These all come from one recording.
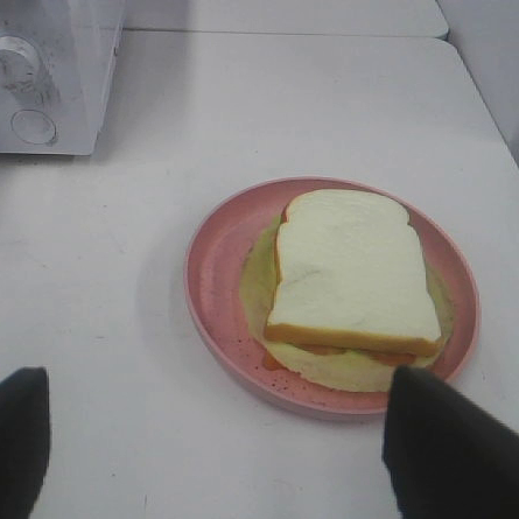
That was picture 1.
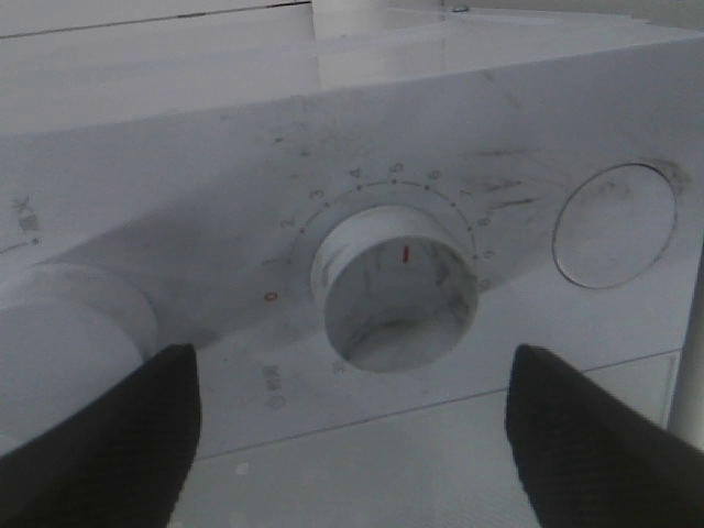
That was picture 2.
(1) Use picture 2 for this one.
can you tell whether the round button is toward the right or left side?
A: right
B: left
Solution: A
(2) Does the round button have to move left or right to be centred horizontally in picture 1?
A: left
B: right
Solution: B
